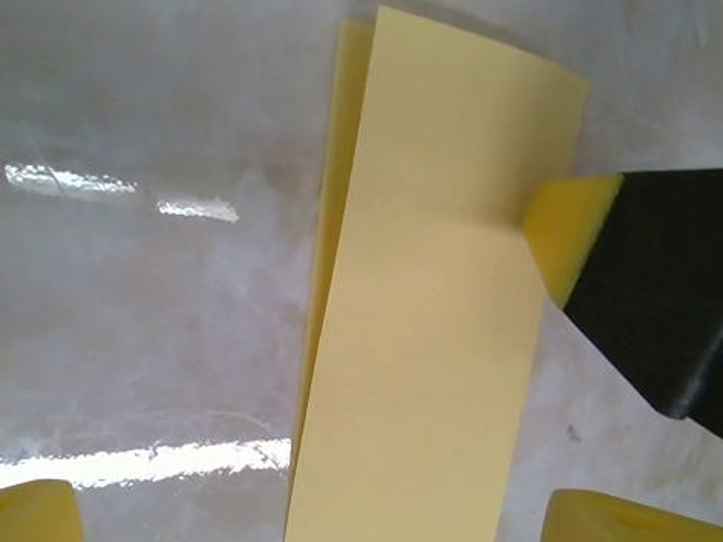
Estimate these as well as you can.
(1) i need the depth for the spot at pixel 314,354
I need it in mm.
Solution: Roughly 163 millimeters.
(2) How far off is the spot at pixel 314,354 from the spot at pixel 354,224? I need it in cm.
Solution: Roughly 3.7 centimeters.
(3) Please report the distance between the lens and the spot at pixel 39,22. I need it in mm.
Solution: Roughly 109 millimeters.
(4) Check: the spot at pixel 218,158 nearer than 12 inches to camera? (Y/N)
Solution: Y.
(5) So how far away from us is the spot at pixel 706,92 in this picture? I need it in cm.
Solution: Roughly 25.7 centimeters.
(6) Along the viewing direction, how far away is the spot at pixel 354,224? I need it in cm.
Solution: Roughly 16.3 centimeters.
